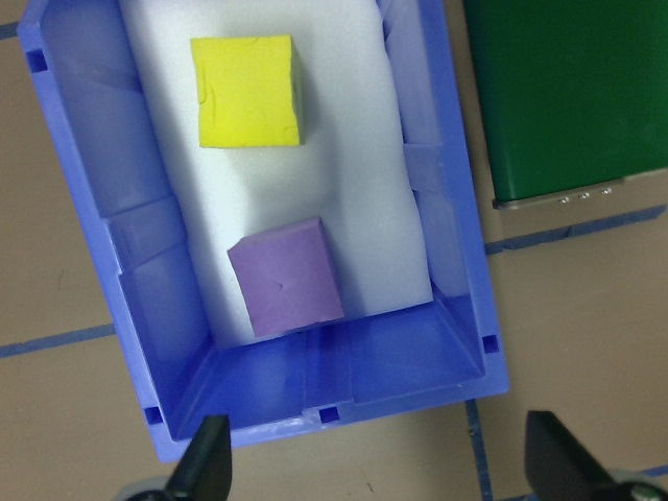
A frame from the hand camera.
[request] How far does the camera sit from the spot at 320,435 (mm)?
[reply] Approximately 426 millimetres.
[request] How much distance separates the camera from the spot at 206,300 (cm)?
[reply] Roughly 36.1 centimetres from the viewpoint.
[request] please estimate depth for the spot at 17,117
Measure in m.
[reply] 0.368 metres, roughly.
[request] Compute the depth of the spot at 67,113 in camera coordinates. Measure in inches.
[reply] Approximately 9.4 inches.
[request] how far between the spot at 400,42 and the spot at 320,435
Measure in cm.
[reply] Around 32.3 centimetres.
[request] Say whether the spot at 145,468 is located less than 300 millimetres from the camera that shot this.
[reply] Nope.
